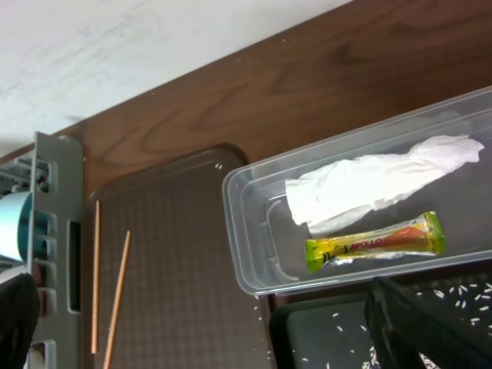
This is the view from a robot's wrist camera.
Tell the distance of the fingers tips to the white napkin at (361, 185). Answer in inches. Roughly is fine. -> I estimate 13 in.
Left or right: where is the snack wrapper at (413, 237) relative to the jaws? -> Easy: right.
In the approach direction, what's the distance between the fingertips and the snack wrapper at (413, 237), in inches? Roughly is fine. -> Approximately 8 in.
